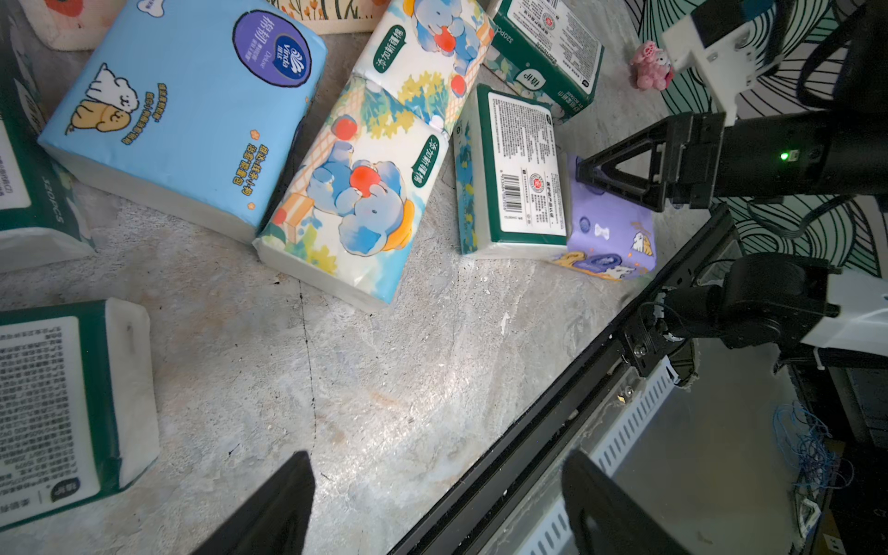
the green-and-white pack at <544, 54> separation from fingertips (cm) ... 37.7
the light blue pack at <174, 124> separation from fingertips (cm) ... 21.6
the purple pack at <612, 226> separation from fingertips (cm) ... 32.0
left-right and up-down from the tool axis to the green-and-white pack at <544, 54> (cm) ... 11.2 to the right, 14.2 up
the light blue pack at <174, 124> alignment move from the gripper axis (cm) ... 14.9 to the left, 8.4 up
